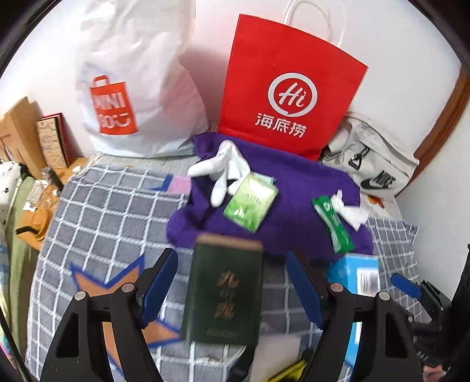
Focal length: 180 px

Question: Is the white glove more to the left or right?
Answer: right

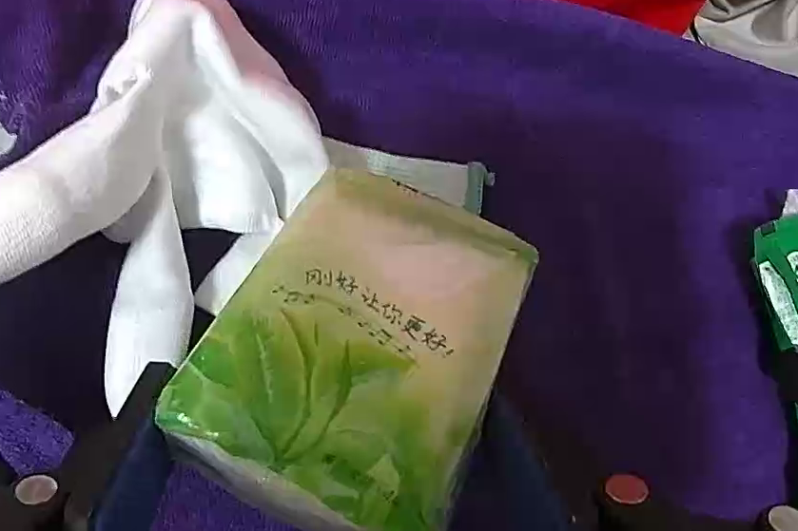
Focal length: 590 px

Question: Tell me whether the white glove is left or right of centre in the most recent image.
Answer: left

